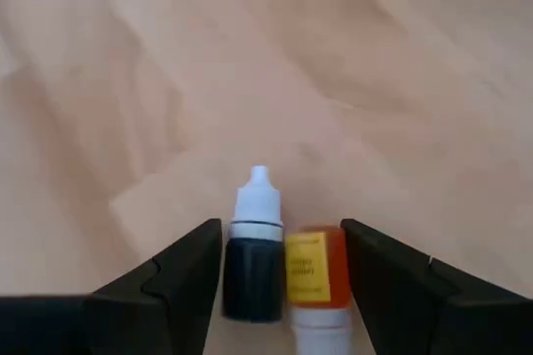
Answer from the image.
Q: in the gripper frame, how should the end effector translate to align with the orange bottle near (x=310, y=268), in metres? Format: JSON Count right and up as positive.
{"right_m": 0.007, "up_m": -0.001}
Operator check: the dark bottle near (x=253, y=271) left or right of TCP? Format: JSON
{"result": "left"}
